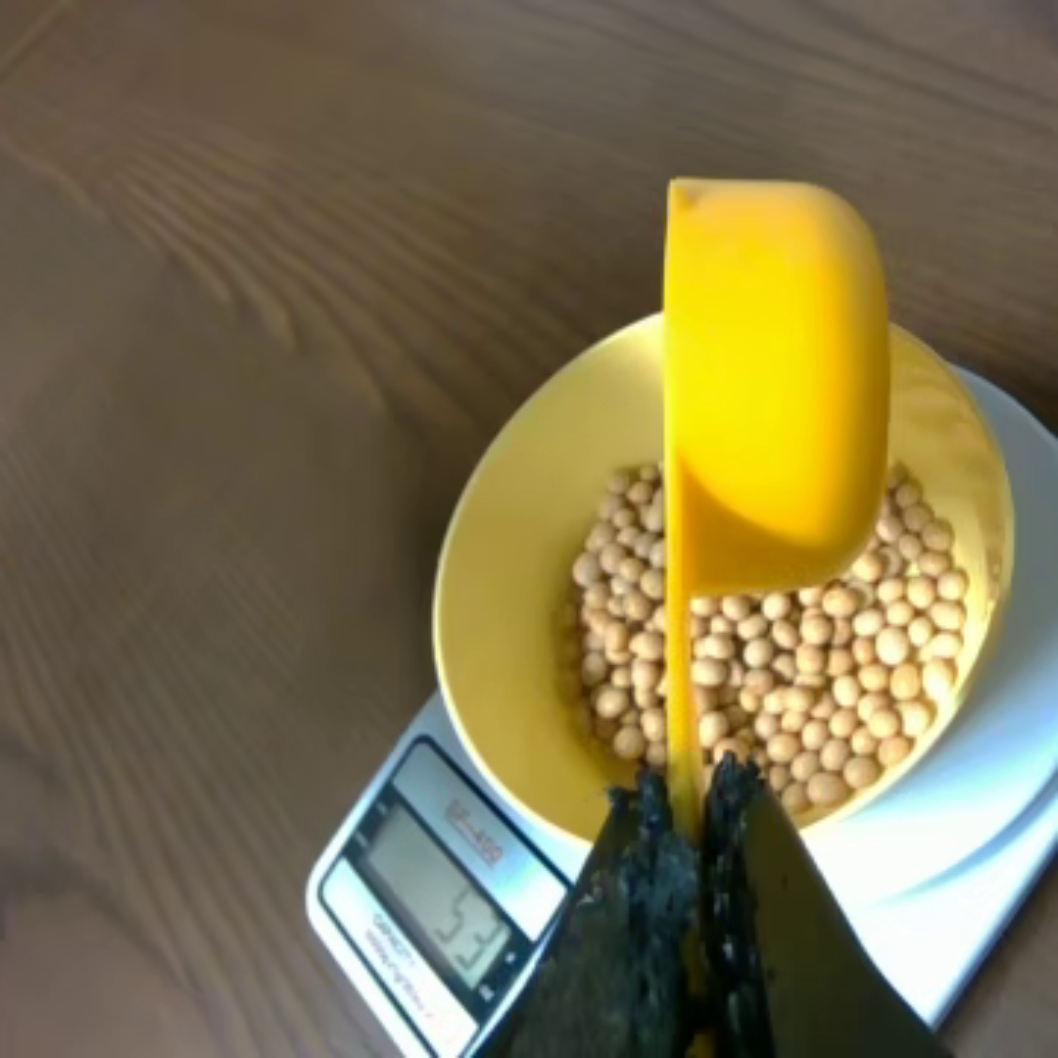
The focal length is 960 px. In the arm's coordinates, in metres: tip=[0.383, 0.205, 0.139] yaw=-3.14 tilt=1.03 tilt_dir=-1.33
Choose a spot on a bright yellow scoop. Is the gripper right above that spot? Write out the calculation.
Bright yellow scoop: pixel (777, 342)
Going straight down, the gripper lands at: (882, 996)
Gap right in the image ≈ 0.016 m (measured in the arm's xy plane; from this camera angle, the point appears left of the landing spot)
Gap up in the image ≈ 0.057 m
Image right, in the arm's axes = (cos(yaw), sin(yaw)) = (cos(-3.14), sin(-3.14)) = (-1.000, -0.002)
Image up, in the arm's axes = (-sin(yaw), cos(yaw)) = (0.002, -1.000)
Move = gap right × image right + gap up × image up = 0.016 × (-1.000, -0.002) + 0.057 × (0.002, -1.000) = (-0.016, -0.057) m
Target = tip + move = (0.383, 0.205) + (-0.016, -0.057) = (0.367, 0.148) m
Length of the move = √((-0.016)² + (-0.057)²) = 0.059 m
Lined up (within 0.02 m)? 0.059 ≥ 0.02, so no
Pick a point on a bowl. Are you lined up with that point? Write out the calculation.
Bowl: pixel (580, 430)
Going straight down, the gripper lands at: (882, 996)
Gap right in the image ≈ -0.049 m
Gap up in the image ≈ 0.116 m
Image right, in the arm's axes = (cos(yaw), sin(yaw)) = (cos(-3.14), sin(-3.14)) = (-1.000, -0.002)
Image up, in the arm's axes = (-sin(yaw), cos(yaw)) = (0.002, -1.000)
Move = gap right × image right + gap up × image up = -0.049 × (-1.000, -0.002) + 0.116 × (0.002, -1.000) = (0.049, -0.116) m
Target = tip + move = (0.383, 0.205) + (0.049, -0.116) = (0.432, 0.089) m
Length of the move = √(0.049² + (-0.116)²) = 0.126 m
Lined up (within 0.02 m)? 0.126 ≥ 0.02, so no
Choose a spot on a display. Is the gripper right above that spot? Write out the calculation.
Display: pixel (462, 927)
Going straight down, the gripper lands at: (882, 996)
Gap right in the image ≈ -0.106 m
Gap up in the image ≈ 0.019 m
Image right, in the arm's axes = (cos(yaw), sin(yaw)) = (cos(-3.14), sin(-3.14)) = (-1.000, -0.002)
Image up, in the arm's axes = (-sin(yaw), cos(yaw)) = (0.002, -1.000)
Move = gap right × image right + gap up × image up = -0.106 × (-1.000, -0.002) + 0.019 × (0.002, -1.000) = (0.106, -0.019) m
Target = tip + move = (0.383, 0.205) + (0.106, -0.019) = (0.489, 0.186) m
Length of the move = √(0.106² + (-0.019)²) = 0.108 m
Lined up (within 0.02 m)? 0.108 ≥ 0.02, so no
